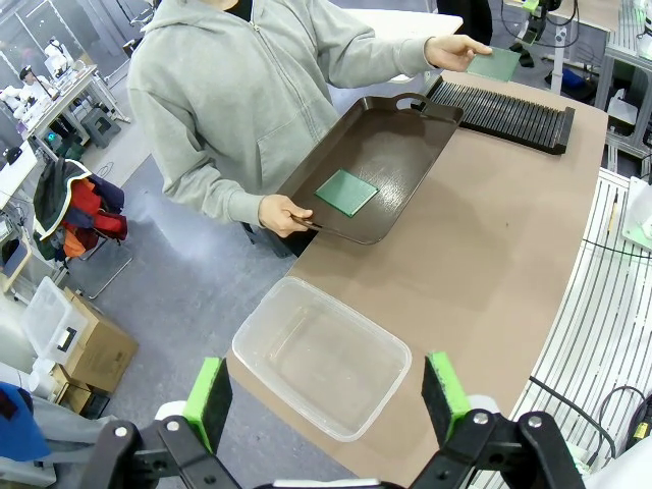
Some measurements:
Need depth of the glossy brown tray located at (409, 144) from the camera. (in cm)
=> Depth: 76.0 cm.
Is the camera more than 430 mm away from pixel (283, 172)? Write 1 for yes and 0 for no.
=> 1
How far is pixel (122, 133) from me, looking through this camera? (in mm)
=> Estimated at 3654 mm.
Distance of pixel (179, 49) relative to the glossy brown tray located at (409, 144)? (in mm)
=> 518 mm
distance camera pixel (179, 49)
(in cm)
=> I'd say 60.9 cm.
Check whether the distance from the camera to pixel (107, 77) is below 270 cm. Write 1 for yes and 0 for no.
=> 0
